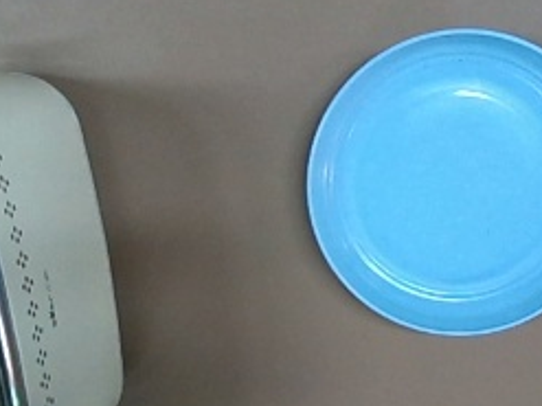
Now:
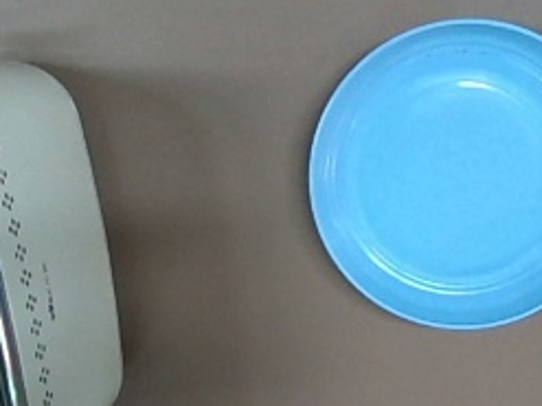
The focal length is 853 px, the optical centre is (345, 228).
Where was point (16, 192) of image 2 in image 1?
[18, 200]
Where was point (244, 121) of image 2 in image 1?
[243, 131]
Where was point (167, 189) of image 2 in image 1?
[167, 198]
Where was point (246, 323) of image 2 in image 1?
[246, 331]
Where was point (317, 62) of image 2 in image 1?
[314, 72]
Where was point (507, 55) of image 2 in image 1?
[502, 65]
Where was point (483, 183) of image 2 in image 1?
[479, 191]
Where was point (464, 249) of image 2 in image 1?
[460, 256]
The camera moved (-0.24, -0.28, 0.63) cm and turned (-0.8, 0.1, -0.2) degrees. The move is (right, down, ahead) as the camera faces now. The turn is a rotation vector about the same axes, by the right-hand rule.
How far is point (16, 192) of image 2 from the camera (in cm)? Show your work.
In image 1: (18, 200)
Lens distortion: small
Without the rotation = (18, 200) rotated by (0.8, -0.1, 0.2) degrees = (16, 187)
Disparity in y = 187 − 192 = -5 px, too small to triangulate
Depth ≈ 43.0 cm
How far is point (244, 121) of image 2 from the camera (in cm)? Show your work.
In image 1: (243, 131)
Lens distortion: small
Without the rotation = (243, 131) rotated by (0.8, -0.1, 0.2) degrees = (242, 119)
Disparity in x = 242 − 244 = -2 px, too small to triangulate
Depth ≈ 55.8 cm
